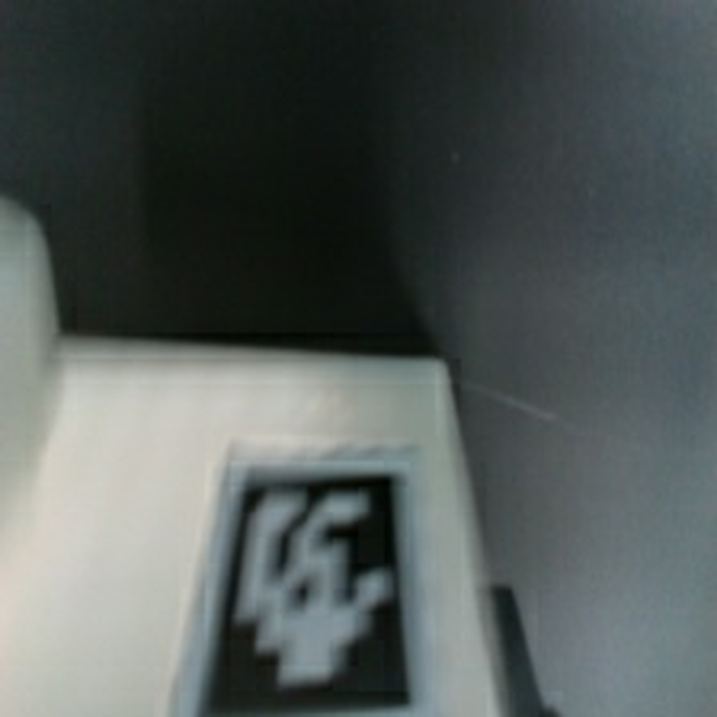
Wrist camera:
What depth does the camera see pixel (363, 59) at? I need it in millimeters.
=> Estimated at 77 mm.
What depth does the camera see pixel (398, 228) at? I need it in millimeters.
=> Estimated at 85 mm.
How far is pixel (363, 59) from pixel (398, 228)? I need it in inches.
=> Close to 0.7 in.
